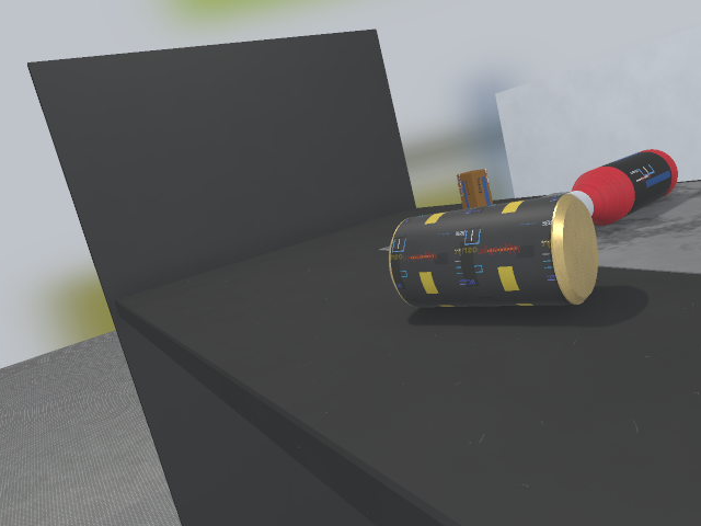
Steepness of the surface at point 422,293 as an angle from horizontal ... 63°
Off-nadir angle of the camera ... 80°
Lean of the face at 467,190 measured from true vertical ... 0°
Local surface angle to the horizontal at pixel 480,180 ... 90°
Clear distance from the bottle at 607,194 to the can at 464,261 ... 13.1 cm
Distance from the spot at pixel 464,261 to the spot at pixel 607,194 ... 22.9 cm
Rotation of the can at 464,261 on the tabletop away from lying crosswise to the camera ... 41°
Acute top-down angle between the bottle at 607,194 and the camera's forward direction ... 55°
